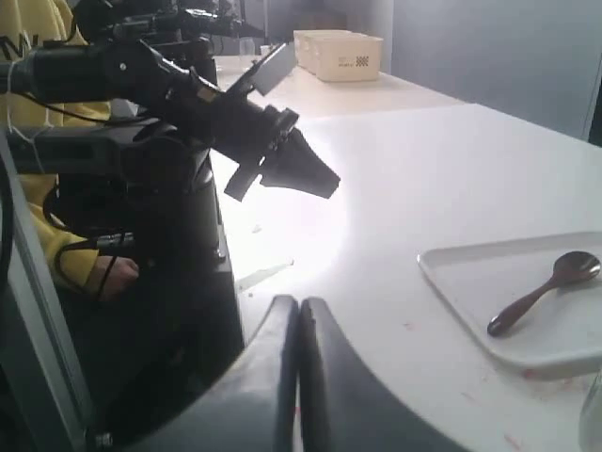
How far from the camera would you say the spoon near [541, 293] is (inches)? about 18.4 inches
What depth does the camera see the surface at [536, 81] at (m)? about 1.533 metres
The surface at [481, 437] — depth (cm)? about 32.7 centimetres
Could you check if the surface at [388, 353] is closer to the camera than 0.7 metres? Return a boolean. true
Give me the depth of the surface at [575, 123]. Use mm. about 1395 millimetres
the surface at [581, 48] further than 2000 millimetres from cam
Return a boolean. false
